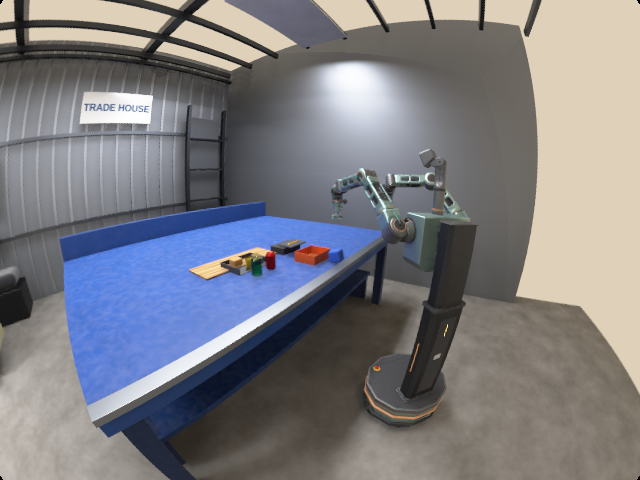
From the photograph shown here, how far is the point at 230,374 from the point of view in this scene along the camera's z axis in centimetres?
118.5

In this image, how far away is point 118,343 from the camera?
0.640 metres

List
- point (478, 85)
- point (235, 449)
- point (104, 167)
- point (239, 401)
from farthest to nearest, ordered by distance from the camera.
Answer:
1. point (104, 167)
2. point (478, 85)
3. point (239, 401)
4. point (235, 449)

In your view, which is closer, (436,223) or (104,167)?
(436,223)

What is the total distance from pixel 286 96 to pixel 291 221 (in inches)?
97.55

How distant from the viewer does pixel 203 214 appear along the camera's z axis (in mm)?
2697

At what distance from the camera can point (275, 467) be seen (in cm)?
89.9

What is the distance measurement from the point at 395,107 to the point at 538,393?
3.783m

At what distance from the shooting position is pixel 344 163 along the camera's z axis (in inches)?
141.10

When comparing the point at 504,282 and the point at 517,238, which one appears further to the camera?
the point at 504,282

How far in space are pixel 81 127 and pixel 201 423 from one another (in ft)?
14.366

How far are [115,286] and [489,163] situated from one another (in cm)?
398.1

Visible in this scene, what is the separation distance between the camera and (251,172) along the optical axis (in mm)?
4623

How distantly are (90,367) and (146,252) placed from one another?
1.475m

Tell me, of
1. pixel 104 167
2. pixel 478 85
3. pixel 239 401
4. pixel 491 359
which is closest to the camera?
pixel 239 401

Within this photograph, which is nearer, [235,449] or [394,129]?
[235,449]

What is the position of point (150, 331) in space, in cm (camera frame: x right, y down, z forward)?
(-69.7, 37.6, 76.3)

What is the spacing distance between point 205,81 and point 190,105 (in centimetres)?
98.0

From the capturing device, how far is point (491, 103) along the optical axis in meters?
2.260

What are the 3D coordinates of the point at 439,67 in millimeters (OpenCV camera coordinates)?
(1695, -2447, 2480)

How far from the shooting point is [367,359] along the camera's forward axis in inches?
74.38

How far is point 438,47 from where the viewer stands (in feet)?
7.806

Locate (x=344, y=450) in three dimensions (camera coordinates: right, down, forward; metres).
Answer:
(0.146, 1.257, 1.036)
